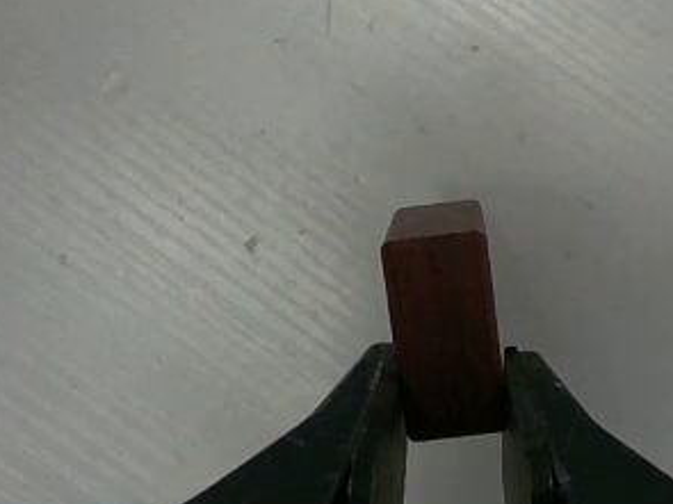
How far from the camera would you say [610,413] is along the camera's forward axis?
0.549 ft

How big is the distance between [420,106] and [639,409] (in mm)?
71

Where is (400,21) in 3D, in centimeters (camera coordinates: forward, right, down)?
(16.0, 1.2, -4.1)

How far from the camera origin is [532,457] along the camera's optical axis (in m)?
0.093

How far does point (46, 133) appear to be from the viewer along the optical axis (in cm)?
17.3

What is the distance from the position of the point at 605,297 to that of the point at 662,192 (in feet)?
0.072

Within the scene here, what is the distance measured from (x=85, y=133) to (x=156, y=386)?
50mm

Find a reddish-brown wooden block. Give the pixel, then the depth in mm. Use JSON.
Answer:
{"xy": [436, 293], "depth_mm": 130}

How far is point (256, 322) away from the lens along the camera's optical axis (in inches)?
6.85

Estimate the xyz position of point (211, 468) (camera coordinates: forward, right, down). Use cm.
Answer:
(18.1, -2.4, 4.2)

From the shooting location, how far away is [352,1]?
0.527ft

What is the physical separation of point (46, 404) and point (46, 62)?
0.215 ft

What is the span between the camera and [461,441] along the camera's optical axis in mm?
172

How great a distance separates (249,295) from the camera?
0.173 m

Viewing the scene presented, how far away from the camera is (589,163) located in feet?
0.524

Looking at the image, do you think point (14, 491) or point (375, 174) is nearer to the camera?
point (375, 174)
